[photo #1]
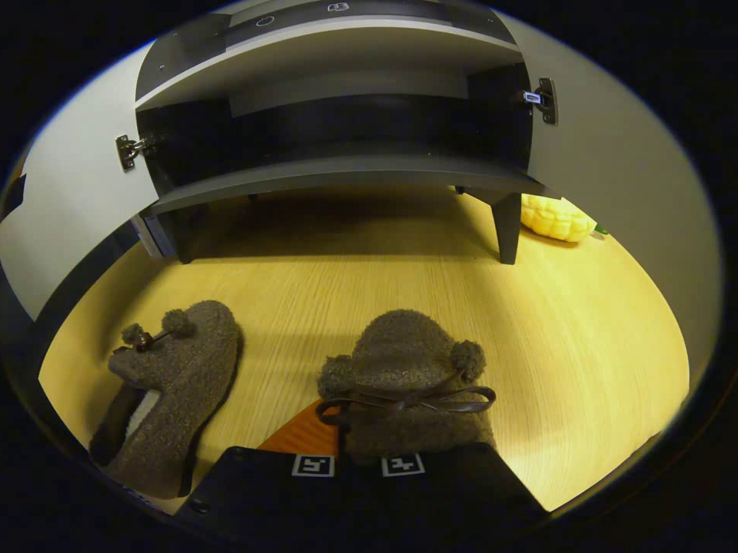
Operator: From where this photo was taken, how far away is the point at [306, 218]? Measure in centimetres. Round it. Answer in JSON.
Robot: {"estimate_cm": 40}
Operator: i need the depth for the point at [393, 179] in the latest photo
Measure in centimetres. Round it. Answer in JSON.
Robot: {"estimate_cm": 21}
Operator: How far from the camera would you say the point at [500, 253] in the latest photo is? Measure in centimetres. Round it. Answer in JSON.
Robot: {"estimate_cm": 28}
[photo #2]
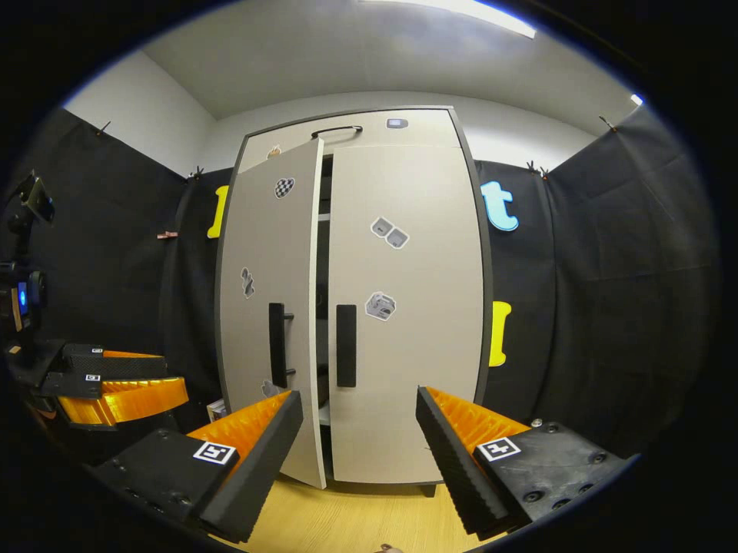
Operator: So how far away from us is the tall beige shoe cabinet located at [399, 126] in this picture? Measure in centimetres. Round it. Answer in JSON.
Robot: {"estimate_cm": 45}
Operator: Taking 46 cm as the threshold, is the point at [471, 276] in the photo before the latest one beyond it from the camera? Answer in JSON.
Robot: {"estimate": false}
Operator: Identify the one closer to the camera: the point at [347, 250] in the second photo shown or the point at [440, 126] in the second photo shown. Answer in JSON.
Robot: {"estimate": "point at [347, 250] in the second photo shown"}
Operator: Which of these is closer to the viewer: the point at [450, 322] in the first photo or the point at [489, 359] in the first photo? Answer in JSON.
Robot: {"estimate": "point at [489, 359] in the first photo"}
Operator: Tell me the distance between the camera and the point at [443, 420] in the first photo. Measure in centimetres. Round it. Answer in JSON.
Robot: {"estimate_cm": 9}
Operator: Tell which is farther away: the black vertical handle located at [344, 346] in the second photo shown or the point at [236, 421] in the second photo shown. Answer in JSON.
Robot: {"estimate": "black vertical handle located at [344, 346] in the second photo shown"}
